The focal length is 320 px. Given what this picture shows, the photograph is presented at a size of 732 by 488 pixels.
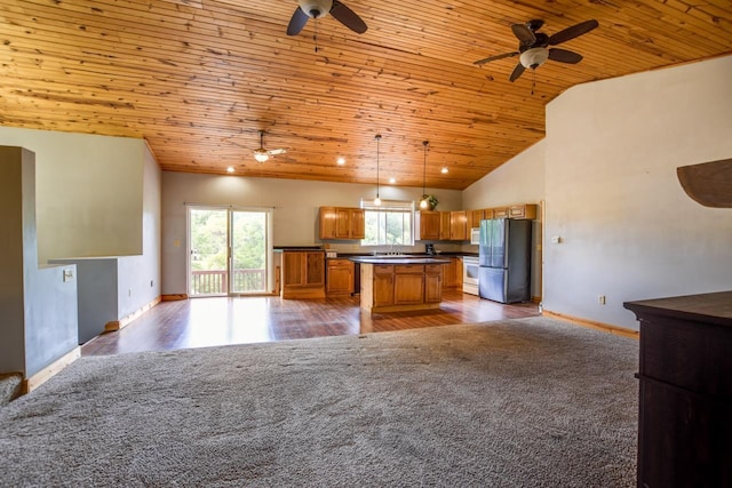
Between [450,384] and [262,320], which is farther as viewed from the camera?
[262,320]

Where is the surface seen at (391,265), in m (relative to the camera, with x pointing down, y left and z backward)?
(0.38, -0.45, -5.60)

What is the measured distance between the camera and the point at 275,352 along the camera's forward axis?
358cm

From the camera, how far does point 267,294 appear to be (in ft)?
24.8

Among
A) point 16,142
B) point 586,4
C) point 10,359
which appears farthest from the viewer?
point 16,142

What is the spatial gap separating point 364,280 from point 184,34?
4.34 metres

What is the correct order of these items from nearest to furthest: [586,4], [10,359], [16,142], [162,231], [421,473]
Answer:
[421,473], [10,359], [586,4], [16,142], [162,231]

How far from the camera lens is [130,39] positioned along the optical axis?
3.63 meters

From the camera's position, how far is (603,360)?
338cm

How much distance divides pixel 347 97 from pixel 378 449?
4.64m

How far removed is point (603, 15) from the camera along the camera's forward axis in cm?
332

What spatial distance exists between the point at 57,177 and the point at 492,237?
309 inches

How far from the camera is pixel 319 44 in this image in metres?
3.86

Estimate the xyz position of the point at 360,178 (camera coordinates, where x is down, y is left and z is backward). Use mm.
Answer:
(-1640, 129, -8086)

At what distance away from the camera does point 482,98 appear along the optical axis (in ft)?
17.0

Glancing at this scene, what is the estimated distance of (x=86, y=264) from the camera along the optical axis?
4477mm

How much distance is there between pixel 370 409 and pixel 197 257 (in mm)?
6182

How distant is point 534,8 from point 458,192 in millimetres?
6101

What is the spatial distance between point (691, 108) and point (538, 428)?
13.6 ft

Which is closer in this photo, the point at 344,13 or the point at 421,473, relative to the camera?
the point at 421,473

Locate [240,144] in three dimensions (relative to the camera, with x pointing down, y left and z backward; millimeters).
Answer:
(-1890, 2378, -6105)

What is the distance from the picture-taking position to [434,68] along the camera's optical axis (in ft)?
14.6

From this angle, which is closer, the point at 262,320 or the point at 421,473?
the point at 421,473
